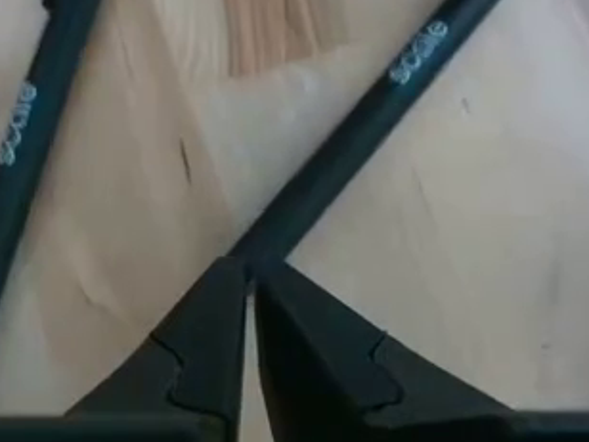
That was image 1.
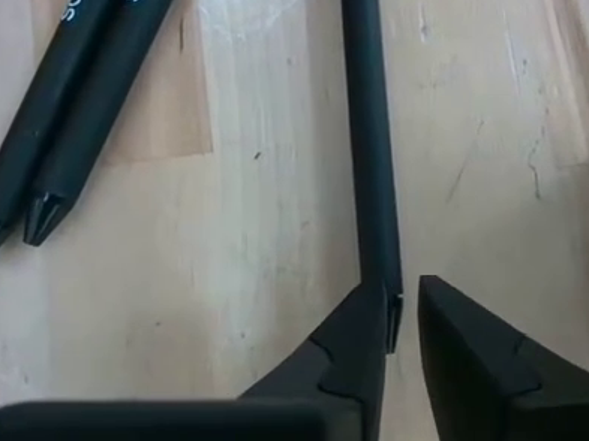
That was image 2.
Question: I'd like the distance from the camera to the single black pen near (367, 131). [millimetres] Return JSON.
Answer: {"estimate_mm": 122}

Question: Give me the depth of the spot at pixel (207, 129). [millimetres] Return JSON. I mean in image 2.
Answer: {"estimate_mm": 130}

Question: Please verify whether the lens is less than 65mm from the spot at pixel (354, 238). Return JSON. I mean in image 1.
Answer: {"estimate": false}

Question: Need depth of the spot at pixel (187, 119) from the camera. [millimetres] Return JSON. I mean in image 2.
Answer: {"estimate_mm": 130}

